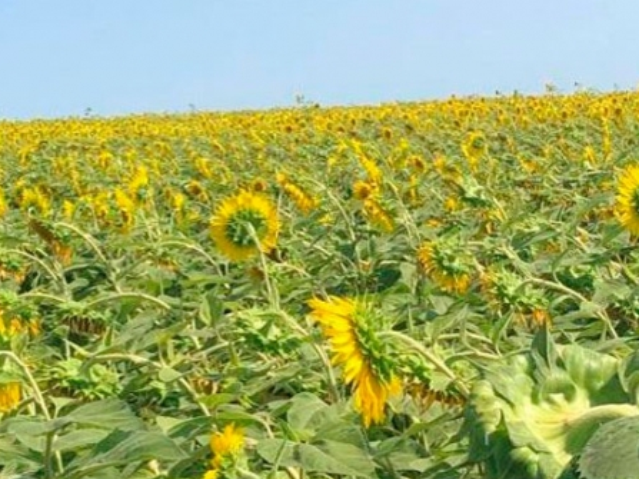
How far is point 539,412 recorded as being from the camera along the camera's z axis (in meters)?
1.12

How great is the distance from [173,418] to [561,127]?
1043 cm

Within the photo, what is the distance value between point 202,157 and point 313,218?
5311 millimetres

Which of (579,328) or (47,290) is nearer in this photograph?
(579,328)

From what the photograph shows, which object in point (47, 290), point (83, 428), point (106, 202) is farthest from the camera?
point (106, 202)

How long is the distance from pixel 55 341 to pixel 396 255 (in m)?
1.32

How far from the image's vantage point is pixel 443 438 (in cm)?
233

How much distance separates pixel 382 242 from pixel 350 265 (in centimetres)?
28

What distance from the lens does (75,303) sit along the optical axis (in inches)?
131

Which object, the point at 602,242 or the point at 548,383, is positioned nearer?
the point at 548,383

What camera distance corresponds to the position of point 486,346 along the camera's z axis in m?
2.74

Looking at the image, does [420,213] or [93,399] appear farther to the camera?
[420,213]

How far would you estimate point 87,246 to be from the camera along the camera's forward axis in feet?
18.2

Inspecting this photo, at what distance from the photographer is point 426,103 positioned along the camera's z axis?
2337 centimetres

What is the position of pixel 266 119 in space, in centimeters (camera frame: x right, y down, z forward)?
(-84, -190, 1984)

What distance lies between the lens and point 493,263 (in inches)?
157

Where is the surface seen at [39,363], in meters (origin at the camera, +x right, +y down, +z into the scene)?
(-0.58, 0.26, 2.63)

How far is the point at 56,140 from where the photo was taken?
1577cm

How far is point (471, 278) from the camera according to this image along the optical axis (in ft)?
12.1

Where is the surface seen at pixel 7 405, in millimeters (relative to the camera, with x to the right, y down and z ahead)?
(-615, 328, 2508)

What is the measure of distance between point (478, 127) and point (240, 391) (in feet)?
36.3

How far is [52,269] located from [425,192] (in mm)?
2474

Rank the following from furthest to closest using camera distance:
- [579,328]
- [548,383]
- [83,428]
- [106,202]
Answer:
[106,202] → [579,328] → [83,428] → [548,383]
